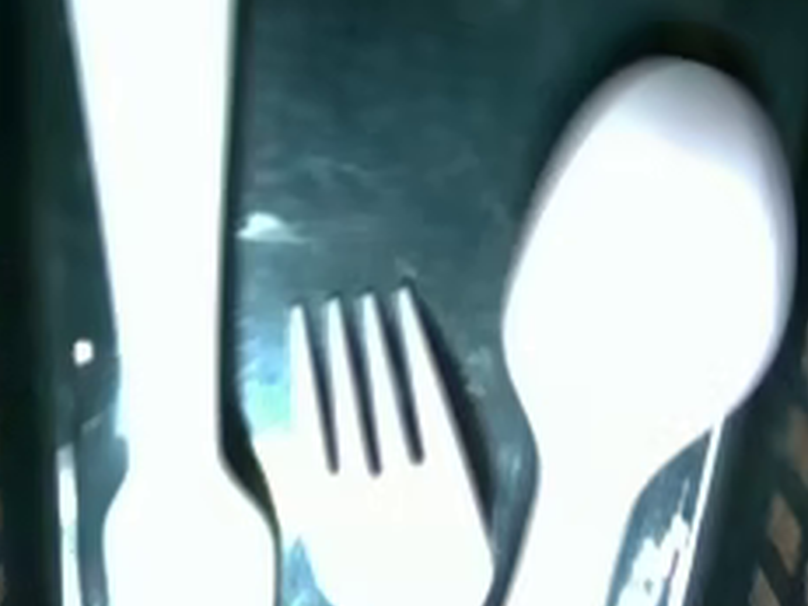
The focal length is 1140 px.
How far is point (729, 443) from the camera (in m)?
0.156
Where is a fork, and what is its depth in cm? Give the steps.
Location: (372, 492)
Opposite edges: (312, 569), (480, 519)
Size in pixels = sqrt((480 - 312)**2 + (569 - 519)**2) = 175 px
Actual size ~ 2.7 cm
Depth = focal length * actual size / size in pixels = 1140 * 2.7 / 175 = 17.6 cm
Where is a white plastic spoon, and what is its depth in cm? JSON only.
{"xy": [652, 278], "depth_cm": 14.2}
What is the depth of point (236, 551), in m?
0.173
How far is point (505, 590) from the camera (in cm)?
17.2
